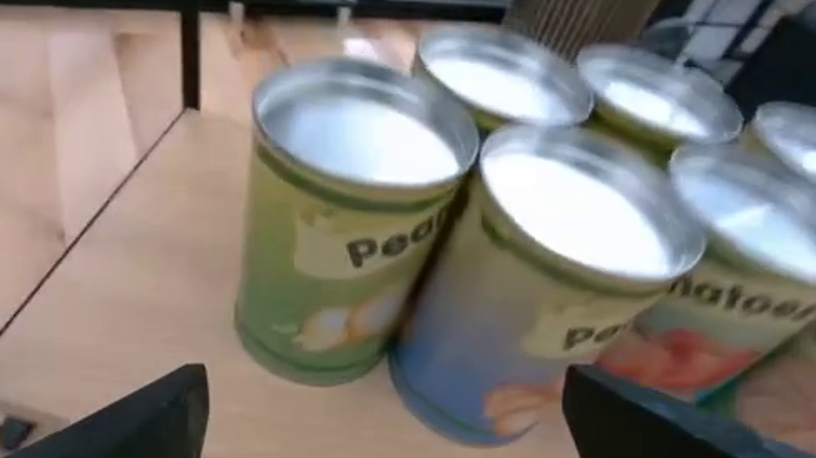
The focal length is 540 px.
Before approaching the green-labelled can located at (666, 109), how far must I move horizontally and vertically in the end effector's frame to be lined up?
right: 11.8 cm; up: 4.8 cm
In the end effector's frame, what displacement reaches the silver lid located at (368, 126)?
left: 0.3 cm; up: 4.5 cm; forward: 7.3 cm
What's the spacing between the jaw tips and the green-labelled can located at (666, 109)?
18.2 cm
